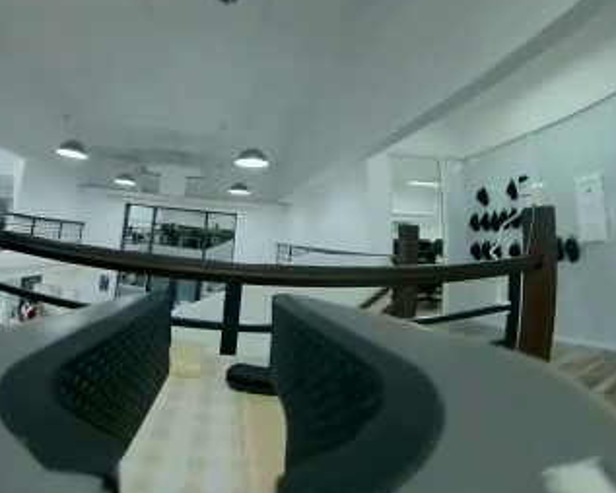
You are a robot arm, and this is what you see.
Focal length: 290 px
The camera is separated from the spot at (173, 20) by 239.8 centimeters.
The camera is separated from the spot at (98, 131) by 444.8 centimeters.
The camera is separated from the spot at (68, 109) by 380.7 centimeters.
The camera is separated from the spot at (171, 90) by 369.9 centimeters.
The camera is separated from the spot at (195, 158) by 581.9 centimeters.
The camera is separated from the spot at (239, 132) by 514.5 centimeters.
